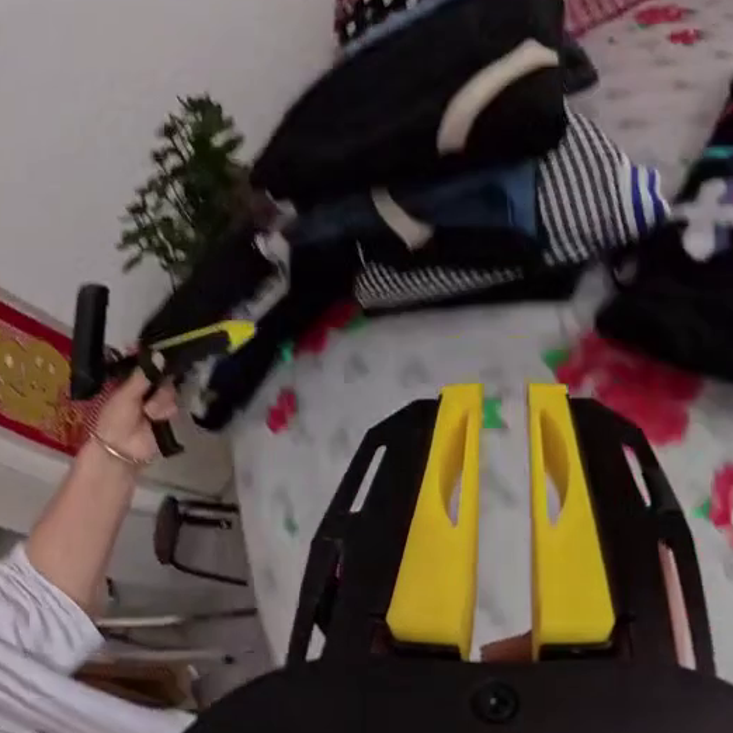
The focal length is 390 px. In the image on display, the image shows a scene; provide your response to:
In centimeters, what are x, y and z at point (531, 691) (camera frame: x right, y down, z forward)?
(1.9, 4.3, 3.8)

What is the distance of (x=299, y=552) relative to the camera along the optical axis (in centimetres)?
43.1

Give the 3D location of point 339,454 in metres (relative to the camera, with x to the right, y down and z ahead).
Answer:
(-0.034, 0.101, 0.459)

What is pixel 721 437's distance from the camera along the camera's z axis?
0.608 feet

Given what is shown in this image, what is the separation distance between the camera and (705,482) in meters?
0.181

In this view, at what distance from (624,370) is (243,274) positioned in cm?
55.9

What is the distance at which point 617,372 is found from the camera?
0.266 meters

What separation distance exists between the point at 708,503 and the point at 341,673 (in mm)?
257

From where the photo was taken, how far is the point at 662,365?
244 mm

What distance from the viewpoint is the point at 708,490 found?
0.178 metres

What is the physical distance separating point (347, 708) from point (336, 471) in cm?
42.0

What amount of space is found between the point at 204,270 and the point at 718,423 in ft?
2.300

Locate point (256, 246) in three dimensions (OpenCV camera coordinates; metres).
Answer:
(-0.184, -0.191, 0.627)

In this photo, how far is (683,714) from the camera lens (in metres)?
0.026

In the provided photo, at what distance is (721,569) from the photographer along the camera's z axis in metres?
0.149

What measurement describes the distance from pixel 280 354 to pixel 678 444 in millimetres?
608

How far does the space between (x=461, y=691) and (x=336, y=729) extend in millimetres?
18

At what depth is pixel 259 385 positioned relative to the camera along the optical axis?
69.5cm
